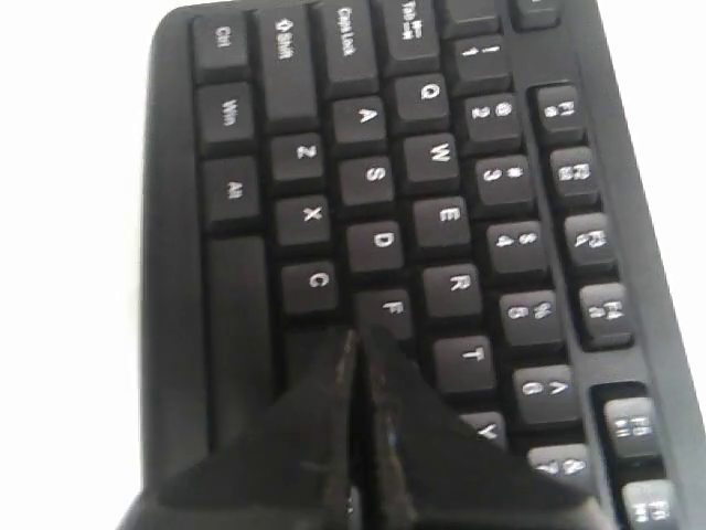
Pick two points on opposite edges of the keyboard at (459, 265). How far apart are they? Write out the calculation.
Real span ~ 14.1 cm
Edge pixels: (143, 265), (661, 265)
Span in the image = 661 - 143 = 518 px
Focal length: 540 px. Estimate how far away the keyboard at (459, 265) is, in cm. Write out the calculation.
Depth = focal length * real span / span in the image = 540 * 14.1 / 518 = 14.7 cm
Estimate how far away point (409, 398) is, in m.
0.09
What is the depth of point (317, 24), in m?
0.16
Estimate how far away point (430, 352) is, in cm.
14.1
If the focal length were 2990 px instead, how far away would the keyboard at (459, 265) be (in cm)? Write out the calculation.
Depth = focal length * real span / span in the image = 2990 * 14.1 / 518 = 81.4 cm
